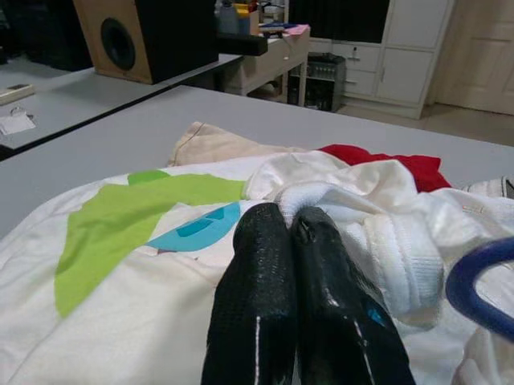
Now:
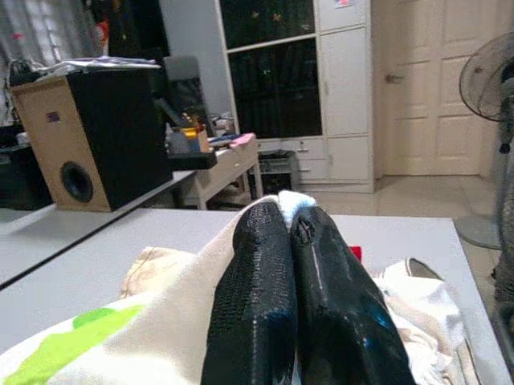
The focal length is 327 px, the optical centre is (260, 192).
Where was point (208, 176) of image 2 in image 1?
[254, 64]
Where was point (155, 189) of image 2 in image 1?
[199, 68]
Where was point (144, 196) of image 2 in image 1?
[187, 73]
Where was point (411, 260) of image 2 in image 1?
[506, 181]
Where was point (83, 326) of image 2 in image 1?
[139, 184]
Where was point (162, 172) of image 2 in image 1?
[209, 50]
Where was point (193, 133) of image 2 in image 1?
[246, 11]
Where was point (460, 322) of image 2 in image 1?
out of view
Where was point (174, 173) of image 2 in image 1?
[220, 55]
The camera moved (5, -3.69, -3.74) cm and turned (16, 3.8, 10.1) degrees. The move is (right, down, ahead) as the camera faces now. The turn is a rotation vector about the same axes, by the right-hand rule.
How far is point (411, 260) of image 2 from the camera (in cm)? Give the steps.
Same point in image 1: (506, 181)
Lens distortion: small
Without the rotation = (506, 181) rotated by (-16, -3.8, -10.1) degrees = (479, 231)
Parallax in x = 479 − 411 = 68 px
Pixels from centre = 479 − 260 = 219 px
Depth = (focal length × move right − pixels from centre × move ahead) ÷ parallax = (327 × 5 − 219 × (-3.74)) ÷ 68 = (1635 − (-819.06)) ÷ 68 = 2454.06 ÷ 68 = 36.1 cm
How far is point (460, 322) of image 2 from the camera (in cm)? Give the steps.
Same point in image 1: out of view, so can't triangulate
Estimated depth ≈ 31.1 cm
